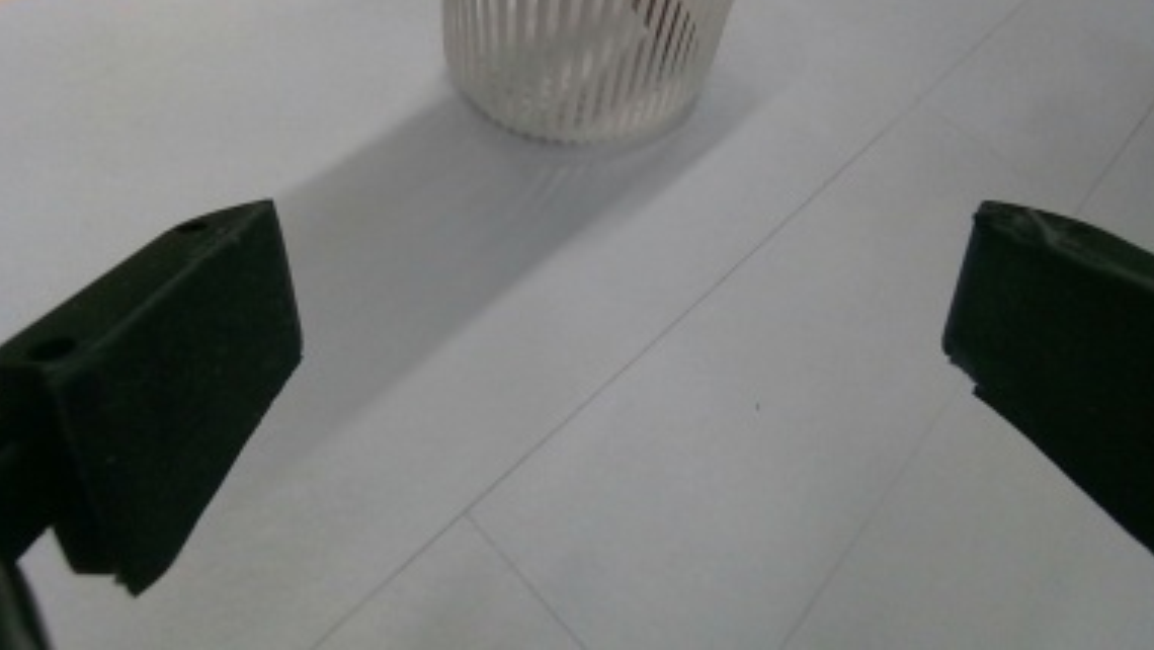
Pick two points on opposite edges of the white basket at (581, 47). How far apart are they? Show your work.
Physical size ≈ 11.3 cm
Edge pixels: (444, 31), (721, 31)
Size in the image = 721 − 444 = 277 px
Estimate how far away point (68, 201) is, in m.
0.235
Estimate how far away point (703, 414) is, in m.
0.229
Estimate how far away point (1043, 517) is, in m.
0.228
